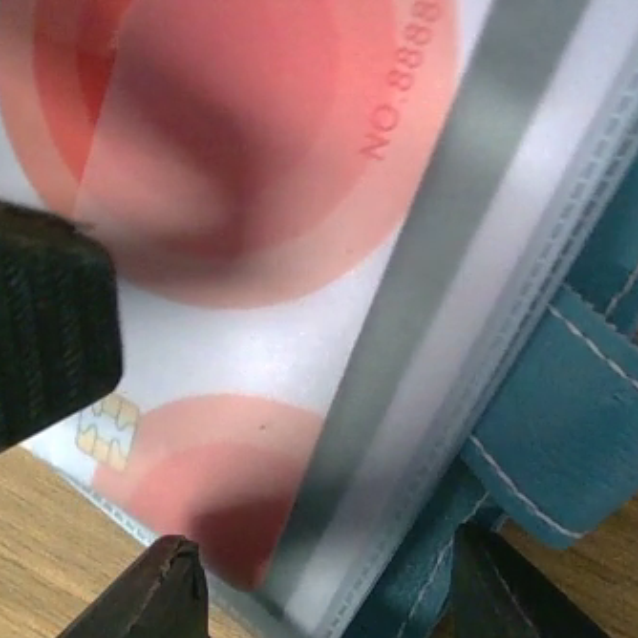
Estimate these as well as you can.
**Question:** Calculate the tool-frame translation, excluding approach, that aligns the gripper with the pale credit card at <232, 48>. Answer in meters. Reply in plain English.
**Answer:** Aligning the claw with the pale credit card at <232, 48> in the gripper's own frame takes 0.010m left and 0.063m up.

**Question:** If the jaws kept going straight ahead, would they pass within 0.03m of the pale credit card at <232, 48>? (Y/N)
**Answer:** N.

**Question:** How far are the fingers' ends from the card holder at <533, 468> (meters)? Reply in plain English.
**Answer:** The distance separating the card holder at <533, 468> from the fingertips is 0.033m.

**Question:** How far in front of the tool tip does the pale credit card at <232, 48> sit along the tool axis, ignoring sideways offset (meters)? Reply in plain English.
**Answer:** Moving straight along its axis, the tool tip reaches the level of the pale credit card at <232, 48> after 0.011m.

